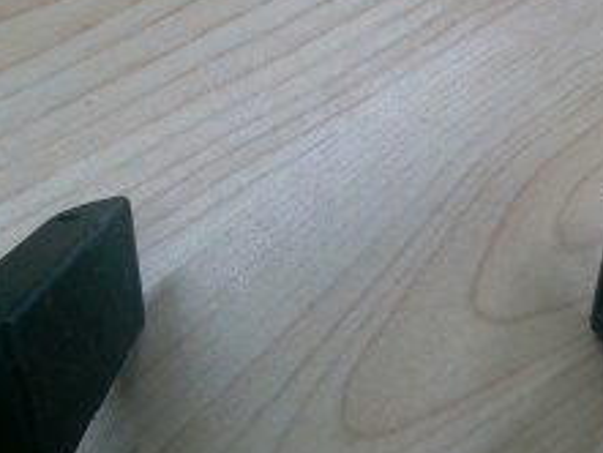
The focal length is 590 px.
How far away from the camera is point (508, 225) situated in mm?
108

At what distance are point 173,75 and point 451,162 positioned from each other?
60mm

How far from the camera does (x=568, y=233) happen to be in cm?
10.7

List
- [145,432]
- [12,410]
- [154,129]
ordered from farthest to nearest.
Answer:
[154,129] → [145,432] → [12,410]

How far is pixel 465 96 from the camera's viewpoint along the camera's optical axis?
12.2 centimetres

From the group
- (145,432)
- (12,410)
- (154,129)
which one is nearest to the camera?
(12,410)

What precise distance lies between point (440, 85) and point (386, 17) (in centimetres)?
2.2

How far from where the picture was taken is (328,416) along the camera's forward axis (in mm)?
94

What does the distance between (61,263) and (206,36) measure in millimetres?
75

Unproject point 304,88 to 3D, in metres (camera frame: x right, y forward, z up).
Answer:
(0.001, 0.124, 0.028)

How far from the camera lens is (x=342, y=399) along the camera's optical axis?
3.73 inches

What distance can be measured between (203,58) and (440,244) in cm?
6.4

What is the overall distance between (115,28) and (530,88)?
0.295 feet

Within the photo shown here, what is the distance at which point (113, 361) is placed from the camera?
0.270 feet

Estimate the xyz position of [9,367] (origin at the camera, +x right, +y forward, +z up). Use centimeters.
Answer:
(-3.0, 6.2, -1.4)

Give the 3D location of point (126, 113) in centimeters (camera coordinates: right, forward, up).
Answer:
(-3.5, 12.2, 2.3)

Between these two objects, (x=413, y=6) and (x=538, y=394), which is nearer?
(x=538, y=394)

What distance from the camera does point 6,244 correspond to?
10.9 cm

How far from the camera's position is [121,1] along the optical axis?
0.136 m

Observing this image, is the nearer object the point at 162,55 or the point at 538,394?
the point at 538,394

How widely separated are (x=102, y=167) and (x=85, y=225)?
38 mm

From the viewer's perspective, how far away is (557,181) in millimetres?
112

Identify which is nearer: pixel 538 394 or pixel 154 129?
pixel 538 394
